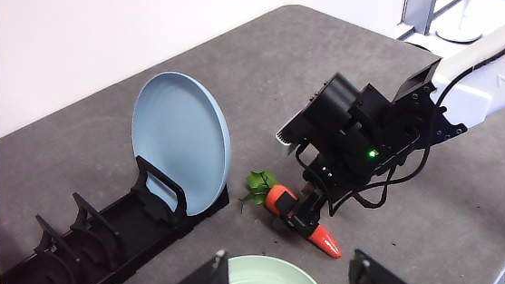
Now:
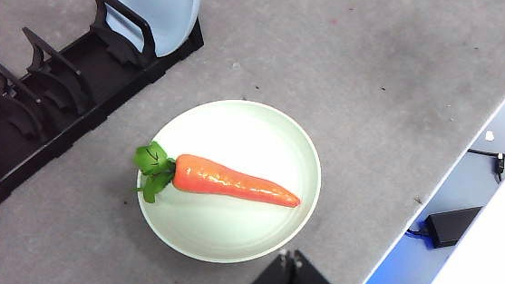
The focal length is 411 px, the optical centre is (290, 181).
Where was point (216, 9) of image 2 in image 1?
[242, 172]
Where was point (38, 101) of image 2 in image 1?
[76, 260]
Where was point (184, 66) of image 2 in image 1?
[210, 223]
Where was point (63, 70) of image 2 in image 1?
[102, 228]
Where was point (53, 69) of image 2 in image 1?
[93, 227]
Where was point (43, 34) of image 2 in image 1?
[87, 194]
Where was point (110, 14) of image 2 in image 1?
[149, 179]
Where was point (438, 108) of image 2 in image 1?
[448, 264]
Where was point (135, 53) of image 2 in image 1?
[168, 213]
